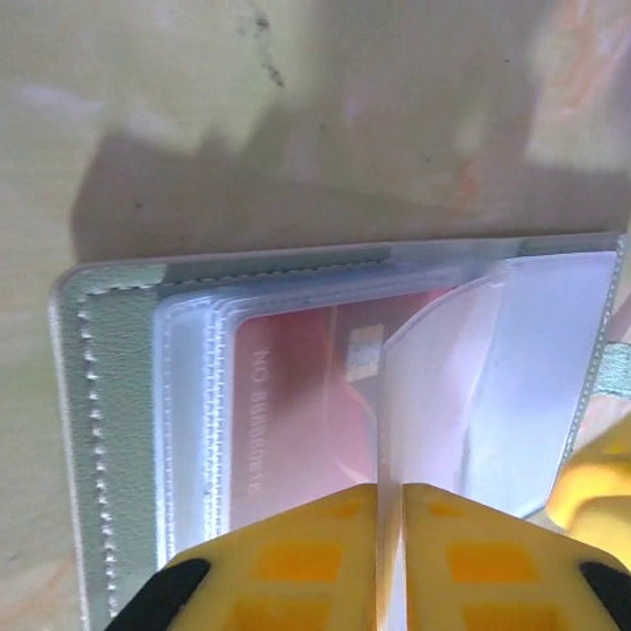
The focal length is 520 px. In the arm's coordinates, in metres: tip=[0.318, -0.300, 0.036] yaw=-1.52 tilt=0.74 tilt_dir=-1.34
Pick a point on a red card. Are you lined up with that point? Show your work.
Red card: pixel (301, 395)
Going straight down, the gripper lands at: (349, 443)
Offset right in the picture ≈ -0.011 m
Offset up in the picture ≈ 0.016 m
Picture right, in the arm's axes = (cos(yaw), sin(yaw)) = (cos(-1.52), sin(-1.52)) = (0.051, -0.999)
Picture up, in the arm's axes = (-sin(yaw), cos(yaw)) = (0.999, 0.051)
Move = offset right * picture right + offset up * picture up = -0.011 * (0.051, -0.999) + 0.016 * (0.999, 0.051) = (0.015, 0.012) m
New position = tip + move = (0.318, -0.300) + (0.015, 0.012) = (0.333, -0.288) m
Distance to move = sqrt(0.015^2 + 0.012^2) = 0.019 m
Lined up (within 0.02 m)? 0.019 < 0.02, so yes
